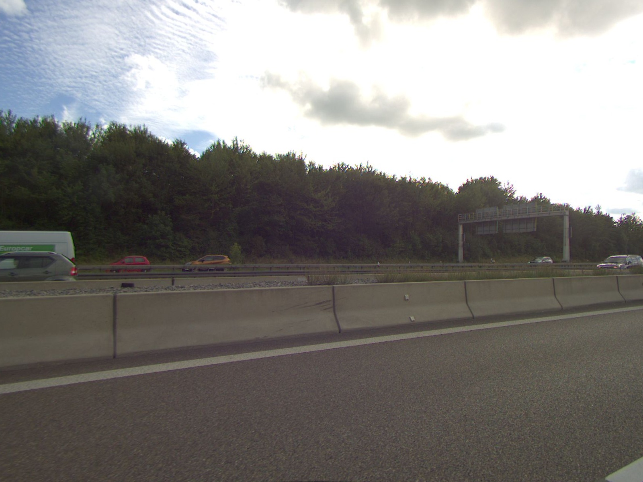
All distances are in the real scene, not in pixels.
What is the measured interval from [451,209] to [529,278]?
67.1m

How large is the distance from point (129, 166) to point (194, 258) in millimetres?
12475

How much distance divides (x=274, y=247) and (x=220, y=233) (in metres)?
7.56

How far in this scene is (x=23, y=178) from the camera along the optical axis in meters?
41.7

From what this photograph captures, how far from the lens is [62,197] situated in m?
40.2

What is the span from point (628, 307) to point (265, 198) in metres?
44.0

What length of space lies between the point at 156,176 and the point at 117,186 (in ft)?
19.5

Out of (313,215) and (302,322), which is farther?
(313,215)

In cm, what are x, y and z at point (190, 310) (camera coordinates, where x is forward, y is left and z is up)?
(583, 193, -98)

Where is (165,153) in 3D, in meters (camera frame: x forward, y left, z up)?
(49.80, 19.66, 10.65)

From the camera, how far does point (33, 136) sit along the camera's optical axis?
143 feet

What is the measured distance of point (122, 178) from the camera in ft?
145

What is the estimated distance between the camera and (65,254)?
51.2ft

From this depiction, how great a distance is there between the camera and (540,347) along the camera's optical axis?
20.1 ft

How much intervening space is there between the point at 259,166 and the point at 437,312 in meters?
49.4

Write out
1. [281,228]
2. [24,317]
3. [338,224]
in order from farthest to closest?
[338,224]
[281,228]
[24,317]

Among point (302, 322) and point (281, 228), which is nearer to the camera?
point (302, 322)

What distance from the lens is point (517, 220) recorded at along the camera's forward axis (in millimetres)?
58373

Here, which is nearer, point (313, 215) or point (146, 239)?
point (146, 239)

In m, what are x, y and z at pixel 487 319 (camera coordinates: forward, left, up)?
(8.26, -3.47, -1.58)

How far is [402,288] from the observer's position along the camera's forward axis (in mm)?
8010

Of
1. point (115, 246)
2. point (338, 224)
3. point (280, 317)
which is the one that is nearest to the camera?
point (280, 317)

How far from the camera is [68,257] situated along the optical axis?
51.3 ft
